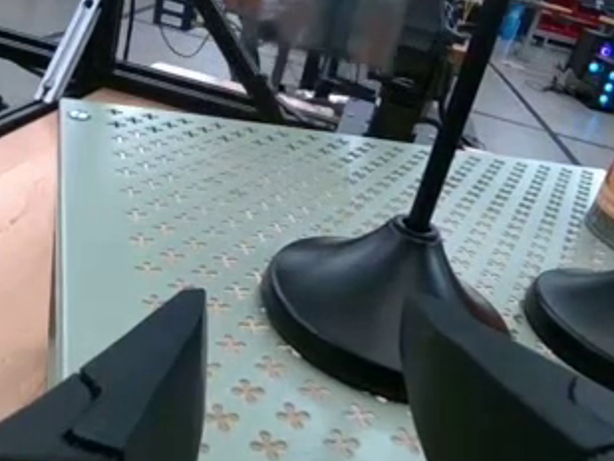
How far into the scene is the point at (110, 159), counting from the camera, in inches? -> 9.6 inches
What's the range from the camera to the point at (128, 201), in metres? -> 0.219 metres
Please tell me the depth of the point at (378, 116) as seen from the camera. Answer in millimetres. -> 752 millimetres
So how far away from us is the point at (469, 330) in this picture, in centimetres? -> 9.0 centimetres
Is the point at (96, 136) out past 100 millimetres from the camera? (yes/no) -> yes
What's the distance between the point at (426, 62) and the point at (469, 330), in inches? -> 26.3 inches
